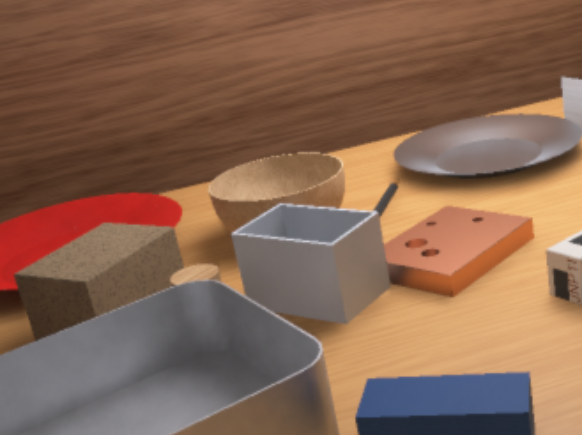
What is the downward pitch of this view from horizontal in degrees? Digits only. 20
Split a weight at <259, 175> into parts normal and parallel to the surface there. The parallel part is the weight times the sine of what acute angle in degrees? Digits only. 82
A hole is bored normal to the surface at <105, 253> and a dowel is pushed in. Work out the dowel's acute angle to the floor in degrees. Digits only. 90
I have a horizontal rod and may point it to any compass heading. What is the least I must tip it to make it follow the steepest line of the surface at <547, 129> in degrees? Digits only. 21
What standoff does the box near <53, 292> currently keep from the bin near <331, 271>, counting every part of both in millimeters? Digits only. 66
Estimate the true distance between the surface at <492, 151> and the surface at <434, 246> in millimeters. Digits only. 280
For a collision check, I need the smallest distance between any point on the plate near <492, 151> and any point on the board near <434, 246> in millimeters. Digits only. 78
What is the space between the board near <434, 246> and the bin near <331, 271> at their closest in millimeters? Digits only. 5
